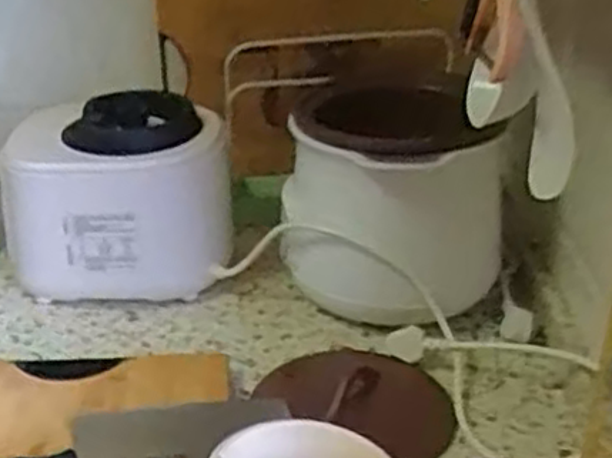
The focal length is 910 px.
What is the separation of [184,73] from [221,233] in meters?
0.296

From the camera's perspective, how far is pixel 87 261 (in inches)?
35.69

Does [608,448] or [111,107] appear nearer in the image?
[608,448]

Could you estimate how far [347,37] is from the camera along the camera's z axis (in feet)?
3.553

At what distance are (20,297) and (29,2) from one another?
0.406 m

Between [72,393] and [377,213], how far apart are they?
31.0 centimetres

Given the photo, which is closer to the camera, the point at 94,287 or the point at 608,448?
the point at 608,448

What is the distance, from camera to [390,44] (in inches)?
42.99

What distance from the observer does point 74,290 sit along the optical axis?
36.69 inches

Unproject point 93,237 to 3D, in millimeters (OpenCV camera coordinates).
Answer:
(-211, 8, 886)

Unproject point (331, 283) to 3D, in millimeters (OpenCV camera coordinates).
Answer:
(23, 53, 893)

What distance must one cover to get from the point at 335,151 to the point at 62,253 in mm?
298

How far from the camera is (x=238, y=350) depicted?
86.8 centimetres

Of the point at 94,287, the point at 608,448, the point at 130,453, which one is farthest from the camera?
the point at 94,287

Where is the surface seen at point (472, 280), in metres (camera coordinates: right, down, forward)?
(0.159, 0.052, 0.916)

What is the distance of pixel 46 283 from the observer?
3.075 feet

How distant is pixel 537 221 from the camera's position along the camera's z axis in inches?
36.01

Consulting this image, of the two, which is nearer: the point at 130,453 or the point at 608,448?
the point at 608,448

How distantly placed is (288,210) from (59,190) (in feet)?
0.738

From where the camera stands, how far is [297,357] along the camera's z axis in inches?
33.87

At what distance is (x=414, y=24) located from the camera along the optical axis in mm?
1069

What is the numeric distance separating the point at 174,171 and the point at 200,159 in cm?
3.9

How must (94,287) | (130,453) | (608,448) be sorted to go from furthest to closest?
(94,287) > (130,453) > (608,448)
